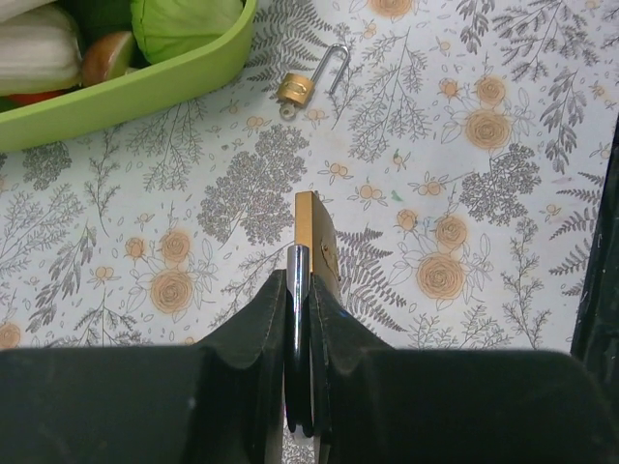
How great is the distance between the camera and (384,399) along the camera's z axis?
0.036m

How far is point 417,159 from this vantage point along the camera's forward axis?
35.0 centimetres

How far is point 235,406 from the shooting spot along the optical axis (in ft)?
0.167

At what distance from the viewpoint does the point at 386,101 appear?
0.366m

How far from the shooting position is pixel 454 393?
0.103 ft

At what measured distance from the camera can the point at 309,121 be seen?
1.206 ft

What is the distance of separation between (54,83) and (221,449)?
1.271ft

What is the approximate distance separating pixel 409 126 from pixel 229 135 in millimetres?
173

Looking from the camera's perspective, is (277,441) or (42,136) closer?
(277,441)

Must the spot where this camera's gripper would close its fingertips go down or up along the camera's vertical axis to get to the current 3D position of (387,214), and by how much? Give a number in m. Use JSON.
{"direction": "up", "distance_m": 0.037}

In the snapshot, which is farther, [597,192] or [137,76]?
[597,192]

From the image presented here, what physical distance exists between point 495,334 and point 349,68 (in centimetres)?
28.1

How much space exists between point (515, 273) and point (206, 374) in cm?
34.0

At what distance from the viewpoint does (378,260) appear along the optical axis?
0.332 meters

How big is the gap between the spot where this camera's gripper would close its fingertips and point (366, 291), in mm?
189

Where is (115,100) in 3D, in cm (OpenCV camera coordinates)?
(-15.9, -11.6, 32.2)

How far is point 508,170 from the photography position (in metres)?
0.341

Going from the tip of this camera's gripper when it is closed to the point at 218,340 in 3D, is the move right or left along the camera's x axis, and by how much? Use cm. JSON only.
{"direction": "left", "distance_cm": 1.7}

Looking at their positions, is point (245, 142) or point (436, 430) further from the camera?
point (245, 142)

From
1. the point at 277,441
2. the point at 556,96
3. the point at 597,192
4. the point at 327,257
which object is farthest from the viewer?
the point at 556,96

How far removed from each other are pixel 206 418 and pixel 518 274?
34.0cm

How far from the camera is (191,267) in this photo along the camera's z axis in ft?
1.131

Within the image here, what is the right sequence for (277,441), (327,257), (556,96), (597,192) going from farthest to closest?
(556,96)
(597,192)
(327,257)
(277,441)

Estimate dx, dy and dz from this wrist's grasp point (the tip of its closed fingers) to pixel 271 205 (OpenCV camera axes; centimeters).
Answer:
(-2.7, -4.6, 20.2)

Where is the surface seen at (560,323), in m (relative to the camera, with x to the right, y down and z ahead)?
(0.212, 0.072, 0.308)

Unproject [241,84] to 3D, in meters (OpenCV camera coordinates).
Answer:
(-0.061, -0.153, 0.383)

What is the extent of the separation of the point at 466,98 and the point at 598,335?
0.772ft
